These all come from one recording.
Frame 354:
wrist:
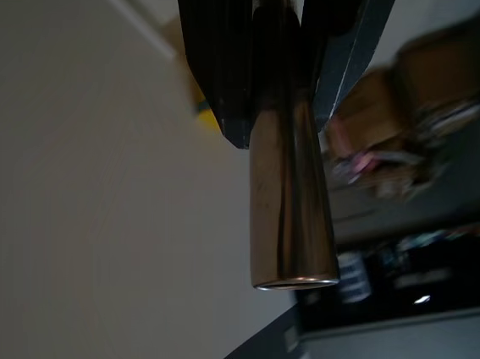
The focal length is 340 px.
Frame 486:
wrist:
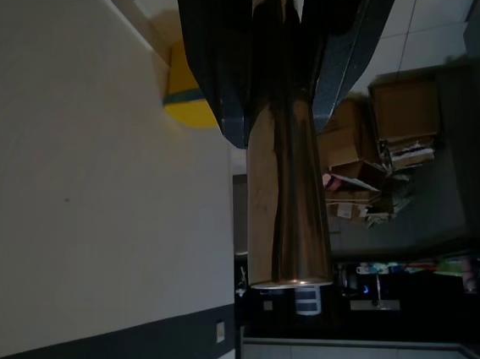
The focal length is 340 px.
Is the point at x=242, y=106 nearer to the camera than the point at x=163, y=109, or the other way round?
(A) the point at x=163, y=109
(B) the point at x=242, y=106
B
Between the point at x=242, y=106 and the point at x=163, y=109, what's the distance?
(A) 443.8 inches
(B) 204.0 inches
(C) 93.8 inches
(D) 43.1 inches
D
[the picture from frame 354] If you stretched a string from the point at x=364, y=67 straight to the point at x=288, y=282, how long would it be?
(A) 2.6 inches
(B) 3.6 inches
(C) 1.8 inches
C
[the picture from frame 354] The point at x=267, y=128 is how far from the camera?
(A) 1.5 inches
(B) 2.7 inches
B
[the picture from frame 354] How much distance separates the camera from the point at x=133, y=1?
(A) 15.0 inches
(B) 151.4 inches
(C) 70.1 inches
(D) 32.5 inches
D
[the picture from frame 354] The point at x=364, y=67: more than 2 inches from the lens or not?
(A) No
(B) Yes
B
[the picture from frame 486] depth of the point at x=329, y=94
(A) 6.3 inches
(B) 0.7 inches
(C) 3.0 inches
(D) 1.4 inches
C
